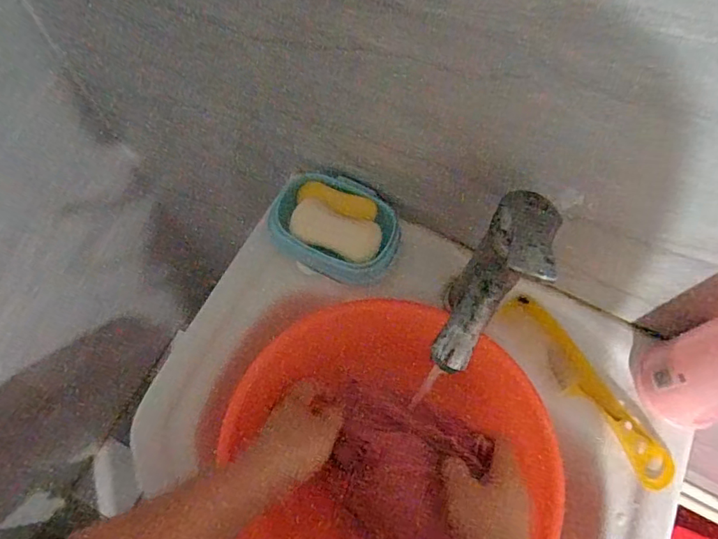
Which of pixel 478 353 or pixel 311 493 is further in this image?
pixel 478 353

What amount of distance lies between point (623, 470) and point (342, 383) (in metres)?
0.27

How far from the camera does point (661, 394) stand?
0.45m

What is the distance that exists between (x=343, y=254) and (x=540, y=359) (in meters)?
0.22

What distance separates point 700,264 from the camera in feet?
1.31

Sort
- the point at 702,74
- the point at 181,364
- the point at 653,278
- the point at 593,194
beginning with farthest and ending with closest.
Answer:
the point at 181,364
the point at 653,278
the point at 593,194
the point at 702,74

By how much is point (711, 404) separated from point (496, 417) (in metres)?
0.17

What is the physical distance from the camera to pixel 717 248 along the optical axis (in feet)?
1.23

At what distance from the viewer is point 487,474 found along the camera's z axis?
0.43m

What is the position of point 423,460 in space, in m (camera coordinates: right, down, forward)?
(0.056, 0.166, 0.441)

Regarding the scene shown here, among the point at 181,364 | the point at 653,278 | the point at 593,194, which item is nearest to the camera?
the point at 593,194

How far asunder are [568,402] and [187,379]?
36.8cm

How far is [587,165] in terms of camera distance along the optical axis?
376 millimetres

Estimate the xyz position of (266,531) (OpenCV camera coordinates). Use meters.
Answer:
(-0.070, 0.196, 0.376)

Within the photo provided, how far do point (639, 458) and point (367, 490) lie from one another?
0.25m

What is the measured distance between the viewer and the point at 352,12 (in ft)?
1.52

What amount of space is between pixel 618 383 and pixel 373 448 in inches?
9.79

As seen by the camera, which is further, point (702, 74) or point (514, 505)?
point (514, 505)

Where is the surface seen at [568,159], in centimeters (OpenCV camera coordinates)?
(15.8, -8.3, 38.5)

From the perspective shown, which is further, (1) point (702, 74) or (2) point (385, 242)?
(2) point (385, 242)

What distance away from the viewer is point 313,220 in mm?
501

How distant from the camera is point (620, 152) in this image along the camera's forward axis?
13.73 inches

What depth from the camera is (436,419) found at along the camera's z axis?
45.3 centimetres
